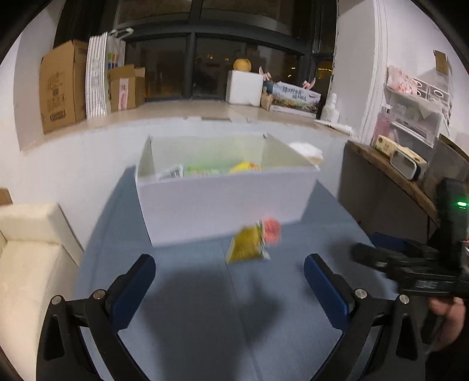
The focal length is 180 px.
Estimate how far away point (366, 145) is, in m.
0.646
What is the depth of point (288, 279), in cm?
24.1
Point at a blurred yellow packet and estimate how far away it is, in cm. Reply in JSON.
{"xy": [245, 245], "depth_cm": 25.5}
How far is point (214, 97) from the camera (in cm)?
92.2
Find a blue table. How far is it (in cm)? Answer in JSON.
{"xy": [182, 293], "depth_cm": 20.9}
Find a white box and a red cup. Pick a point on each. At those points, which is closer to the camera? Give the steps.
White box: at (223, 199), depth ≈ 24.8 cm
Red cup: at (271, 231), depth ≈ 28.9 cm
Depths: 24.8 < 28.9
Closer: white box
